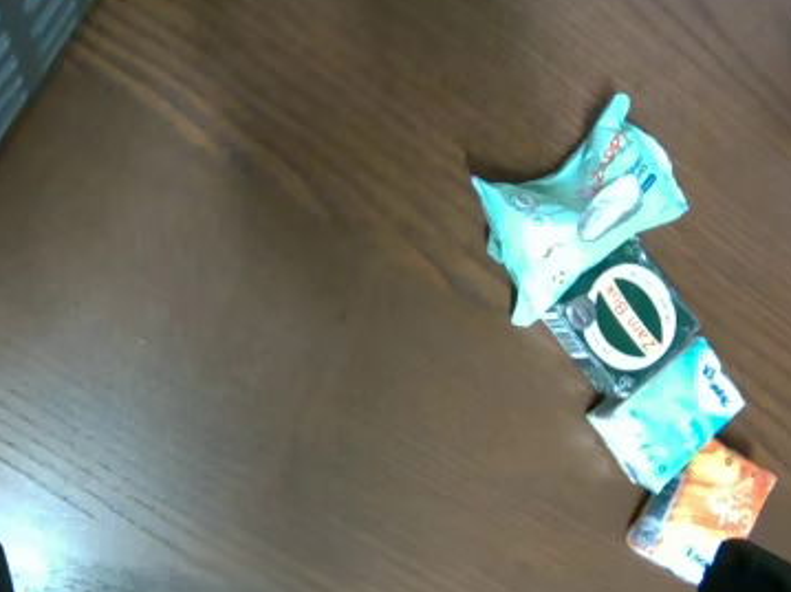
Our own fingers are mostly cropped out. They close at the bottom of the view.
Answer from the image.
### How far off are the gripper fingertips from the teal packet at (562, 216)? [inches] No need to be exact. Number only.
12

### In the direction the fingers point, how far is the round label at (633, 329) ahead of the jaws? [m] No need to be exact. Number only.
0.27

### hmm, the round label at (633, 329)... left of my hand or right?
right

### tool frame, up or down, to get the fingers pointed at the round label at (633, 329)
down

